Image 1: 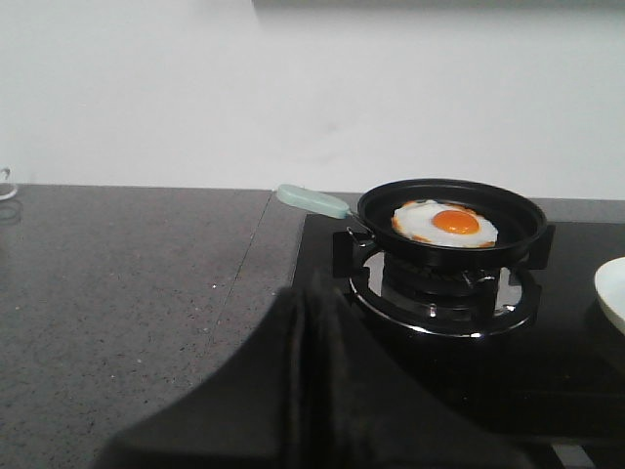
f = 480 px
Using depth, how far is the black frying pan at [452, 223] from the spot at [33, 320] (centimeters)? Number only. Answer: 39.0
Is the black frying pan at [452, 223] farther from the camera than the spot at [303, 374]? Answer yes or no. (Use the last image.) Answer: yes
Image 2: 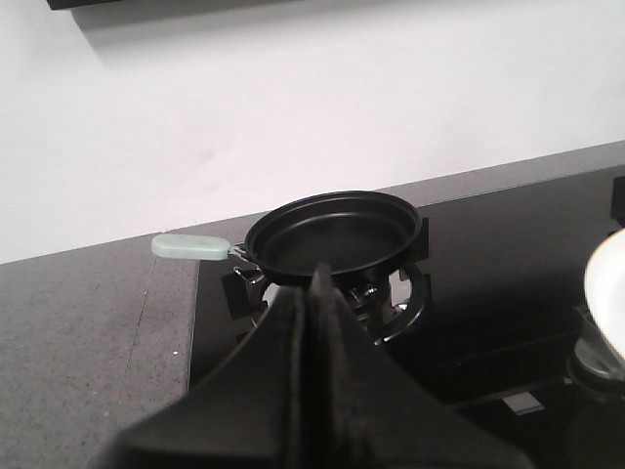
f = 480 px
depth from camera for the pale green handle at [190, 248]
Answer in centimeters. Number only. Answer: 40.2
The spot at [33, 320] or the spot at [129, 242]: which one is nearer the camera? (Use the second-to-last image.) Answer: spot at [33, 320]
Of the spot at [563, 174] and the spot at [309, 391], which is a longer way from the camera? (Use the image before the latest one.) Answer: spot at [563, 174]
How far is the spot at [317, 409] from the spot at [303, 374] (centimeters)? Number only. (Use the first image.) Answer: 0.9
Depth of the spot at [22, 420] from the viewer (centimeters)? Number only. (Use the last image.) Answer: 40.3
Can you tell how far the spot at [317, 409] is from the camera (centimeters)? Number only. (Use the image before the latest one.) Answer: 9.0
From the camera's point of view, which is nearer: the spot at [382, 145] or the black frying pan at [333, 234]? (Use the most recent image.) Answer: black frying pan at [333, 234]
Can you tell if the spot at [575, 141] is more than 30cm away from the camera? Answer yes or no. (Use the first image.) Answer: yes
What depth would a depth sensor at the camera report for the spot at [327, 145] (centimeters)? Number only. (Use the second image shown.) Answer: 71.3
